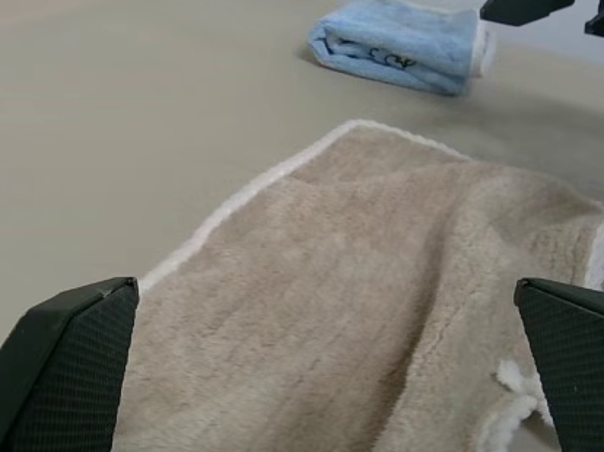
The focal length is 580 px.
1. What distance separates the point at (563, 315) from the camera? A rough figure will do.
9cm
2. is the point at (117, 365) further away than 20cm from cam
no
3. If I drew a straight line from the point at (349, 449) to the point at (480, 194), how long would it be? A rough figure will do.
17cm
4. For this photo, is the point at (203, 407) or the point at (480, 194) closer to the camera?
the point at (203, 407)
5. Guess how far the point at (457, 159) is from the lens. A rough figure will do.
39cm
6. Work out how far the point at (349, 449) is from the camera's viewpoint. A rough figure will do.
18cm
